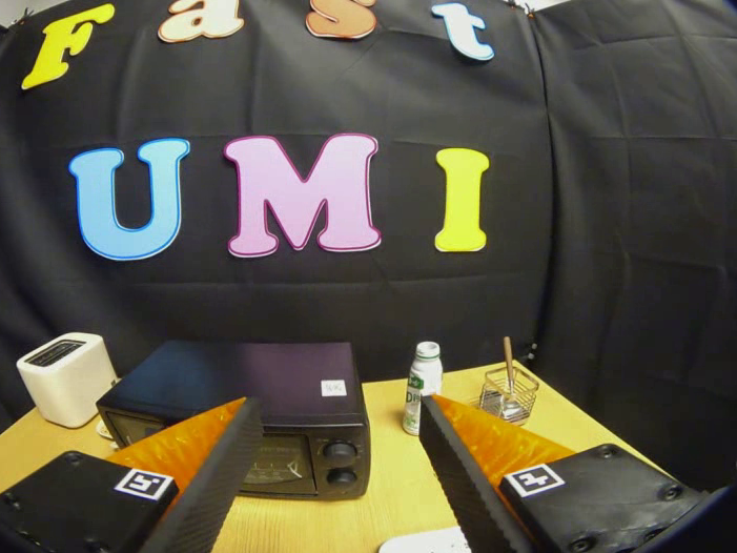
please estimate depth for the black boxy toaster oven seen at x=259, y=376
Depth: 0.414 meters.
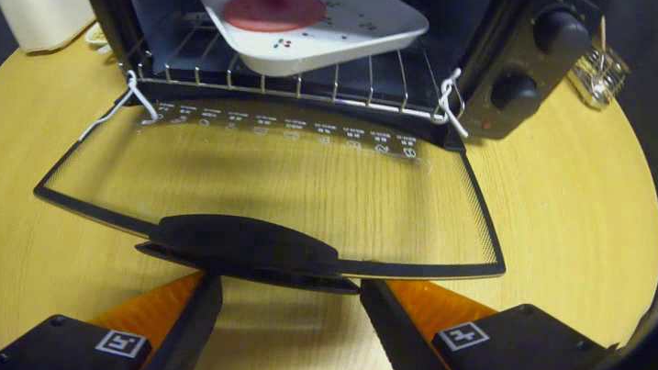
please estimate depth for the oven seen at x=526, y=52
Depth: 0.144 meters.
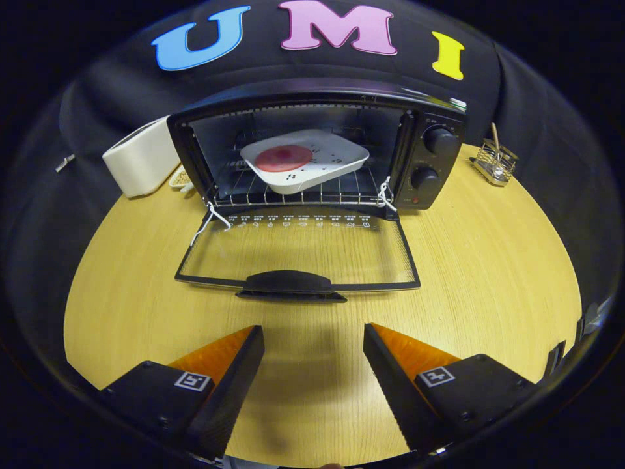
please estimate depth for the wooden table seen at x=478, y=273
Depth: 0.222 meters.
